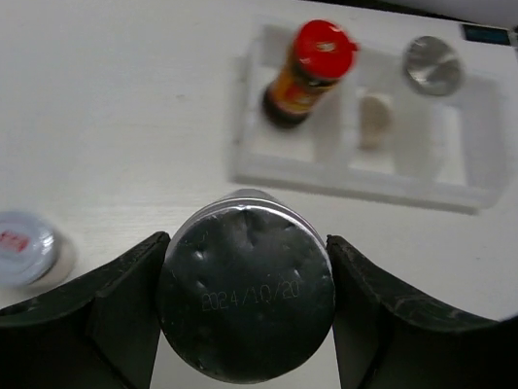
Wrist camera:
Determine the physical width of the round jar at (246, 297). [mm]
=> Looks like 53mm.
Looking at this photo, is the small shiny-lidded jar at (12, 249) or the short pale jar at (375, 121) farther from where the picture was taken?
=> The short pale jar sits farther back.
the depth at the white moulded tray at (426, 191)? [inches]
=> 19.3in from the camera.
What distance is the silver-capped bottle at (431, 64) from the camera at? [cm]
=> It's roughly 38.9cm from the lens.
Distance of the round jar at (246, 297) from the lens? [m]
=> It's roughly 0.114m from the lens.
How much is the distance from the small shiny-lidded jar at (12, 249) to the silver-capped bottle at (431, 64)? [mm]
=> I'd say 422mm.
